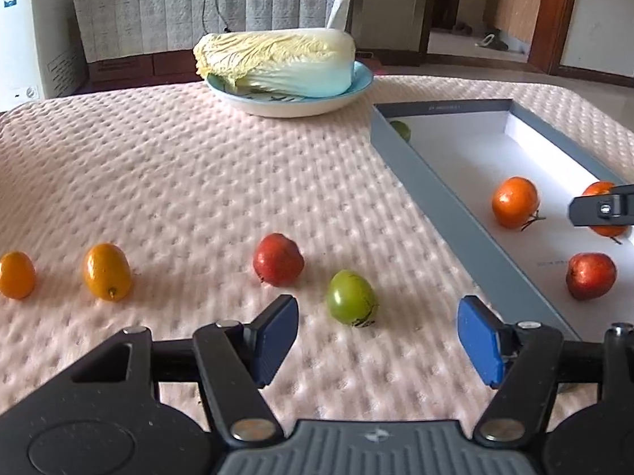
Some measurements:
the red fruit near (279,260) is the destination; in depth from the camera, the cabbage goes closer
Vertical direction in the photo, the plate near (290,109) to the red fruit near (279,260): down.
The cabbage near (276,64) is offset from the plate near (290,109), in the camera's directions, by 2.4 cm to the left, 6.0 cm up and 2.4 cm forward.
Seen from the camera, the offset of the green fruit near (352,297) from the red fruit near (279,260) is 4.4 cm to the right, 1.8 cm down and 1.6 cm back.
